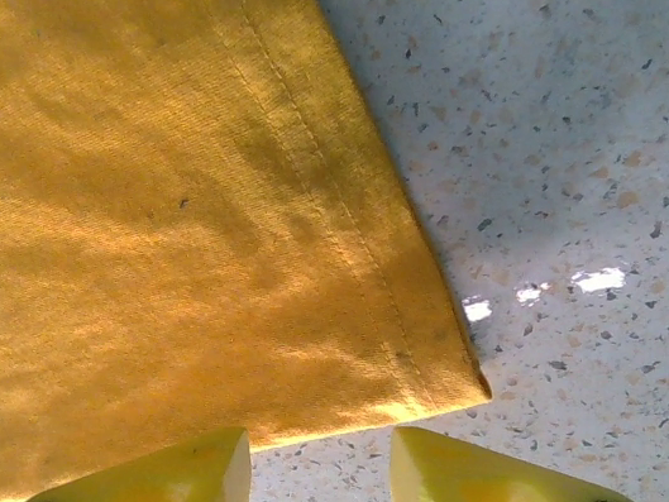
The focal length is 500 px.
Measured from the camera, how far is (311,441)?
0.491 ft

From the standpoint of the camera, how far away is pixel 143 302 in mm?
136

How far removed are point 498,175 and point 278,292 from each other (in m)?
0.060

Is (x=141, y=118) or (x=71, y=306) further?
(x=71, y=306)

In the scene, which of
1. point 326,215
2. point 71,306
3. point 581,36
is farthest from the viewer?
point 71,306

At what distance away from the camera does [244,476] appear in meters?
0.088

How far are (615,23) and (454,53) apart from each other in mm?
30

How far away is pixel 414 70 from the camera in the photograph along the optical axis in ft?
0.343

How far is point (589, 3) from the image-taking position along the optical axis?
0.096m

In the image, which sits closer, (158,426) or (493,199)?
(493,199)

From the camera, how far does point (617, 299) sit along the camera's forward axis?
0.389 feet

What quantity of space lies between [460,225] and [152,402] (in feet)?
0.349

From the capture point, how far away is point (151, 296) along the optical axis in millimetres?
135

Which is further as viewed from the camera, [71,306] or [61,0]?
[71,306]

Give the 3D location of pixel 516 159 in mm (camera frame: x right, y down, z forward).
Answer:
(39, -20, 109)

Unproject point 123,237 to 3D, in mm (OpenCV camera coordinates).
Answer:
(-56, -4, 128)

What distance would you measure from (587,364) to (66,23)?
0.148 metres

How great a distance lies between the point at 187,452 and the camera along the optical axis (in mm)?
77

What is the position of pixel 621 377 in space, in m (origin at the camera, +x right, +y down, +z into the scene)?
(0.073, 0.032, 0.127)

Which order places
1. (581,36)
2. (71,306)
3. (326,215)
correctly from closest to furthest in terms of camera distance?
(581,36) < (326,215) < (71,306)

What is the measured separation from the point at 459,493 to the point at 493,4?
0.287 feet

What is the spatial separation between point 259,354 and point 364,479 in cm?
5.5

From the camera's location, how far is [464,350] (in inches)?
5.00
